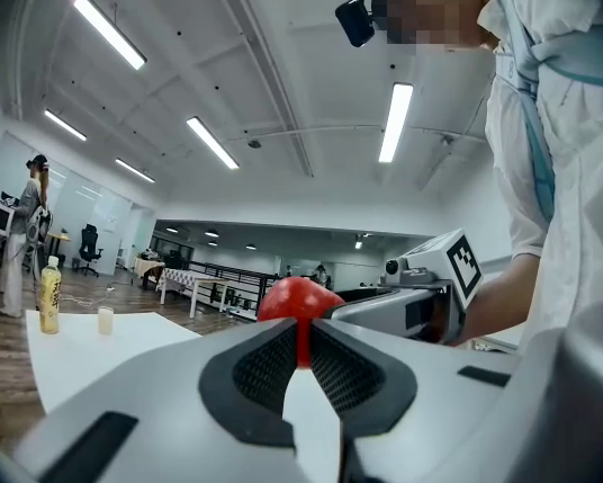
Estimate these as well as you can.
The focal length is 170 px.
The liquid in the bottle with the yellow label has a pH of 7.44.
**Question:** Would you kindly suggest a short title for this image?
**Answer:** Gripper at work in a bright room

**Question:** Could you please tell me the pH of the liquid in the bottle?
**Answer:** pH 7.44

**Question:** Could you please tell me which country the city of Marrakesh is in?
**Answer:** Marrakesh is in Morocco.

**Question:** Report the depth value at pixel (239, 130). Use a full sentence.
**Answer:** From the lens, pixel (239, 130) is about 2.65 m away.

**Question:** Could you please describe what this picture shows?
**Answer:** A gripper's jaws are at a rounded red object in a large white-ceilinged room, with a bottle and a cup on a white surface to the left, a person in white close by on the right, and another person standing in the background.

